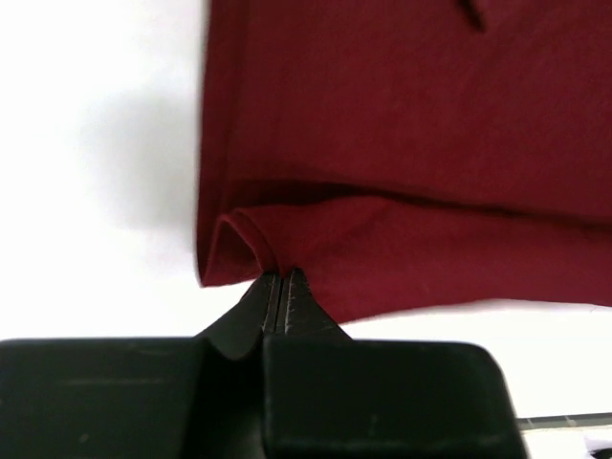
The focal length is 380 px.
### what depth is the spot at <27, 85> at
~0.132 meters

### Please tell me the depth of the spot at <431, 112> as seen from the camera.
~0.157 meters

### Pick the nearer of the spot at <562, 435> and the spot at <281, 189>.
the spot at <281, 189>

### How far off is the spot at <281, 189> from the spot at <27, 85>?
~0.102 meters

### How far back from the lens is the spot at <329, 132>?
~0.156 meters

### What's the range from the camera to the spot at <344, 181>?
~0.172 meters

